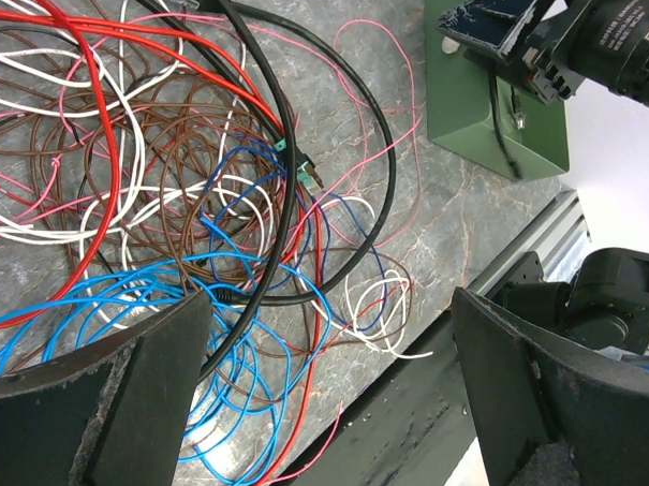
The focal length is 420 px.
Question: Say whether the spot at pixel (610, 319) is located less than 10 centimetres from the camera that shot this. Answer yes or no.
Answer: No

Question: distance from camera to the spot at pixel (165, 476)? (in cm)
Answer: 11.0 centimetres

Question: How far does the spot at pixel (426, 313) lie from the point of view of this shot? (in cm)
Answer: 38.0 centimetres

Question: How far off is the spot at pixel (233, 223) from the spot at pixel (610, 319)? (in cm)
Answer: 31.2 centimetres

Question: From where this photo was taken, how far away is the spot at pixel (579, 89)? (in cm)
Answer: 58.9 centimetres

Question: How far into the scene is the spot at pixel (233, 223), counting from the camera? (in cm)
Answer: 26.7 centimetres

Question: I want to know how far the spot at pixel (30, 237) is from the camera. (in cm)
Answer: 20.2 centimetres

